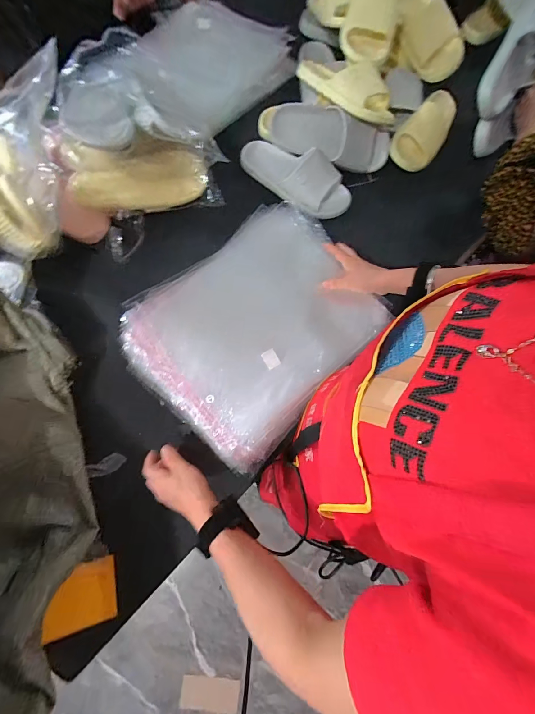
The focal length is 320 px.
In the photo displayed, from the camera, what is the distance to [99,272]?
0.658 metres

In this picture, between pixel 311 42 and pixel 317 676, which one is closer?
pixel 317 676

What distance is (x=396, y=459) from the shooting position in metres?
0.209

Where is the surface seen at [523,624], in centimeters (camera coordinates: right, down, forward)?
(10.5, 11.0, 13.0)

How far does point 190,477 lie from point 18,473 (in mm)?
297

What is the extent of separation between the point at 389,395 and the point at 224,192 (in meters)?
0.650

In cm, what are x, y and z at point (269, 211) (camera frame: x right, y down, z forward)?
(0.3, -28.2, 61.4)

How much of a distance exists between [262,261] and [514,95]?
633 mm

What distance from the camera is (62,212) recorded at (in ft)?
1.976

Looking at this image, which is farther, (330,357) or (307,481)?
(330,357)

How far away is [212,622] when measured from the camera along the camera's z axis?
115.2 cm

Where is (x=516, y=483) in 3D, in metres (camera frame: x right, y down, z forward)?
(0.121, 0.061, 0.153)

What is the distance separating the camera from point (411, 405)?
220mm

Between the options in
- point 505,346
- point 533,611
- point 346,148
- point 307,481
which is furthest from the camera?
point 346,148

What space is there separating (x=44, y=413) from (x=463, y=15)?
1.278 meters

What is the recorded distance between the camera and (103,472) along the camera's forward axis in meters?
0.542

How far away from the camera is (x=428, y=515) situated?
0.181m

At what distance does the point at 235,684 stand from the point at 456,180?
171.7 centimetres

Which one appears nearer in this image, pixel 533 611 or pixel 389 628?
pixel 533 611

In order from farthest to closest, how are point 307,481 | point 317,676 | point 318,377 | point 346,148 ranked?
point 346,148, point 318,377, point 307,481, point 317,676

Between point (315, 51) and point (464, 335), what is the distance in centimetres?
96.5

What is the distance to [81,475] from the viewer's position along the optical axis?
1.709 ft

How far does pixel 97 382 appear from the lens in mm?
614
